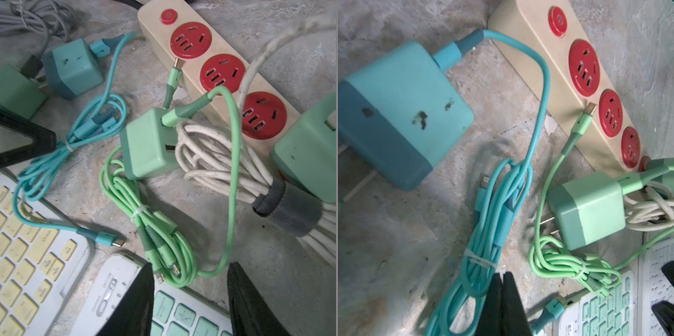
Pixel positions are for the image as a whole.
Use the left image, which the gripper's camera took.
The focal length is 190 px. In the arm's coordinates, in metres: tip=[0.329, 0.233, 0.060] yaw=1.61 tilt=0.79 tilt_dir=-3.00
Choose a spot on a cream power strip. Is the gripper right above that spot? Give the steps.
Cream power strip: at (152, 28)
Going straight down, the gripper lands at: (194, 262)
Offset right in the picture ≈ -0.037 m
Offset up in the picture ≈ 0.189 m
Picture right, in the arm's axes = (cos(yaw), sin(yaw)) = (cos(1.61), sin(1.61)) = (-0.039, 0.999)
Picture up, in the arm's axes = (-sin(yaw), cos(yaw)) = (-0.999, -0.039)
Move = offset right × picture right + offset up × picture up = -0.037 × (-0.039, 0.999) + 0.189 × (-0.999, -0.039) = (-0.187, -0.044) m
Target = tip + move = (0.329, 0.233) + (-0.187, -0.044) = (0.142, 0.189) m
Length of the move = √((-0.187)² + (-0.044)²) = 0.192 m
Lined up (within 0.02 m)? 0.192 ≥ 0.02, so no
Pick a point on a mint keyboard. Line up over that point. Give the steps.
Mint keyboard: at (184, 317)
Going straight down, the gripper lands at: (194, 262)
Offset right in the picture ≈ -0.008 m
Offset up in the picture ≈ -0.035 m
Picture right, in the arm's axes = (cos(yaw), sin(yaw)) = (cos(1.61), sin(1.61)) = (-0.039, 0.999)
Picture up, in the arm's axes = (-sin(yaw), cos(yaw)) = (-0.999, -0.039)
Move = offset right × picture right + offset up × picture up = -0.008 × (-0.039, 0.999) + (-0.035) × (-0.999, -0.039) = (0.035, -0.007) m
Target = tip + move = (0.329, 0.233) + (0.035, -0.007) = (0.364, 0.226) m
Length of the move = √(0.035² + (-0.007)²) = 0.036 m
Lined up to begin with (within 0.02 m)? 0.036 ≥ 0.02, so no
